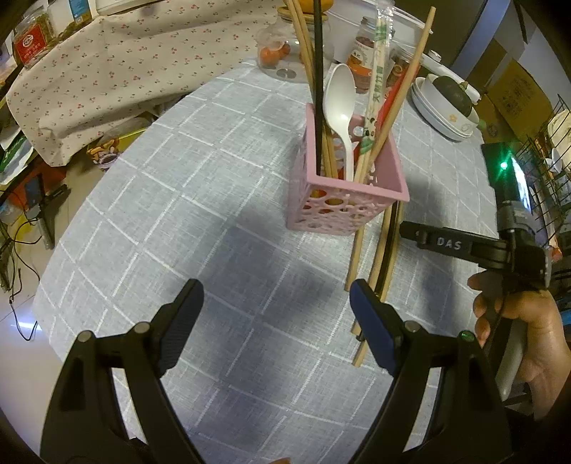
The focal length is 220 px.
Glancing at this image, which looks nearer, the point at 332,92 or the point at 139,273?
the point at 332,92

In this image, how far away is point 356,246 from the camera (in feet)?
0.712

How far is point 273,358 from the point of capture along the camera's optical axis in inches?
6.84

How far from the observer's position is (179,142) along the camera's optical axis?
245mm

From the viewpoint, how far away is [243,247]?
0.209 m

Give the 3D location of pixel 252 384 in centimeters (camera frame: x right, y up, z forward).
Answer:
(-2.2, -14.6, 16.2)

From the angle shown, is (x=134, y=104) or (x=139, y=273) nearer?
(x=139, y=273)

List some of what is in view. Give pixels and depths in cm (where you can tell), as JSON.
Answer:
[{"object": "grey checked tablecloth", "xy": [200, 200], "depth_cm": 22.0}, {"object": "pink perforated utensil holder", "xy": [343, 193], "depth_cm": 13.9}, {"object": "wire rack", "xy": [550, 154]}, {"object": "white plastic spoon", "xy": [340, 107], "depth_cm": 14.2}, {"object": "floral cloth", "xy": [107, 64]}]

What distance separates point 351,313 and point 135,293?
216 millimetres

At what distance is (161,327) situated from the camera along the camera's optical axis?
7.1cm

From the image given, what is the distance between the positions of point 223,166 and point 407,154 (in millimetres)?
271

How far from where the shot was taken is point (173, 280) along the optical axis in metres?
0.189

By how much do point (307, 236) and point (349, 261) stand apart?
0.169 feet

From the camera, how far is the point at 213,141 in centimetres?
25.0

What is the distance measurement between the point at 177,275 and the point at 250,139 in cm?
17.9

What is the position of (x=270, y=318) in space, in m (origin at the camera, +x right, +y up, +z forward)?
(-0.005, -0.085, 0.187)

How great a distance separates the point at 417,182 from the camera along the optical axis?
0.268 m

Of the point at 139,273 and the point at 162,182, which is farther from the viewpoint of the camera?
the point at 162,182
